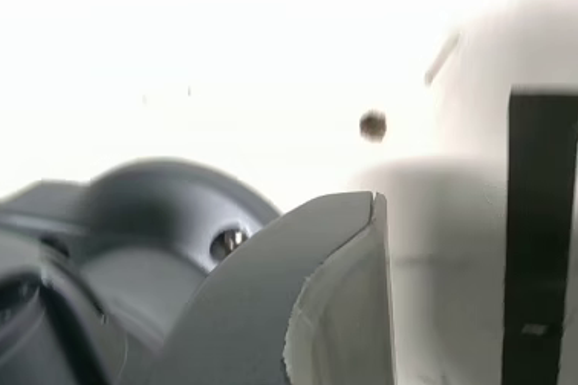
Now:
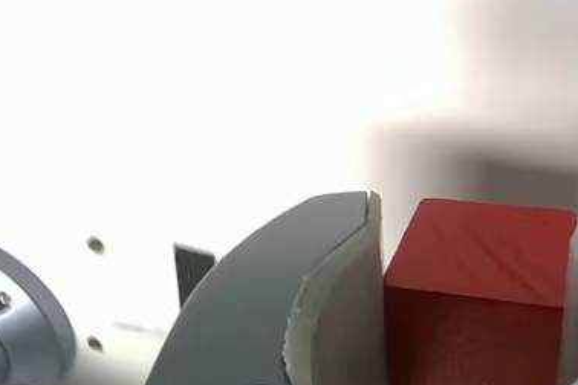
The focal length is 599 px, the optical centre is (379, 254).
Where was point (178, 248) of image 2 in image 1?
[515, 94]
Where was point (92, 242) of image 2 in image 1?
[368, 122]
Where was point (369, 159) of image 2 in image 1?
out of view
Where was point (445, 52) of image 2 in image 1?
out of view
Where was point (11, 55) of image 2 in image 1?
out of view
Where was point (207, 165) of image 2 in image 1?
out of view
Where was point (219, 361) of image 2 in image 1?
on the gripper
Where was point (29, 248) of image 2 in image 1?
[265, 158]
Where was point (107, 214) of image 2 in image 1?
[398, 61]
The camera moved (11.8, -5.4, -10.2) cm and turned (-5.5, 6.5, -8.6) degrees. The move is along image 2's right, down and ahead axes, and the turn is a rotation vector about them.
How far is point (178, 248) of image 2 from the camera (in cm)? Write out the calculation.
In image 1: (515, 94)
Lens distortion: small
With the camera's turn undone = (515, 94) rotated by (5.5, -6.5, 8.6) degrees = (475, 52)
Shift in x = 475 - 178 = 297 px
Pixels from centre = 475 - 379 = 96 px
Depth = (focal length * move right - pixels from centre * move ahead) / shift = (599 * 11.8 - 96 * (-10.2)) / 297 = (7068.2 - (-979.2)) / 297 = 8047.4 / 297 = 27.1 cm
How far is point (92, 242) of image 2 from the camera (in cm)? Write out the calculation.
In image 1: (368, 122)
Lens distortion: small
With the camera's turn undone = (368, 122) rotated by (5.5, -6.5, 8.6) degrees = (324, 54)
Shift in x = 324 - 92 = 232 px
Pixels from centre = 324 - 379 = -55 px
Depth = (focal length * move right - pixels from centre * move ahead) / shift = (599 * 11.8 - (-55) * (-10.2)) / 232 = (7068.2 - 561) / 232 = 6507.2 / 232 = 28.0 cm
